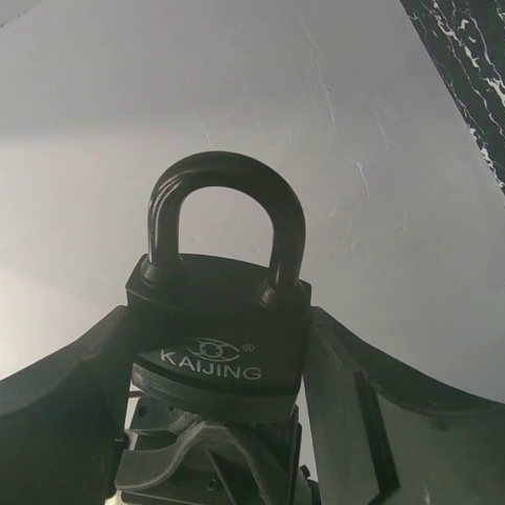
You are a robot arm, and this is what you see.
The black padlock is how far from the camera?
Answer:
5.2 inches
How wide is the black padlock, for grasping purposes?
Answer:
2.2 inches
